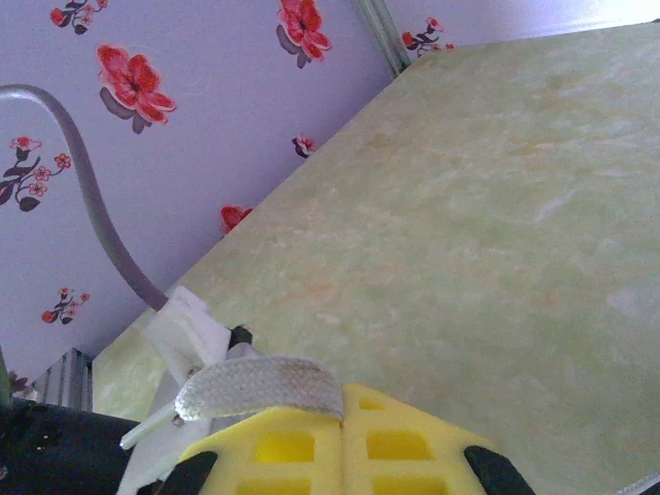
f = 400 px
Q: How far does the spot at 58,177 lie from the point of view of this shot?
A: 21.5 inches
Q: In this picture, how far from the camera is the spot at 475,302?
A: 11.4 inches
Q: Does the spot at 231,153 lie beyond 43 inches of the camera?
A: No
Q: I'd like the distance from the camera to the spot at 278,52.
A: 25.0 inches
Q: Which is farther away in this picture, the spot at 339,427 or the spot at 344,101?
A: The spot at 344,101
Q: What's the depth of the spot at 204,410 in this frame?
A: 2.7 inches
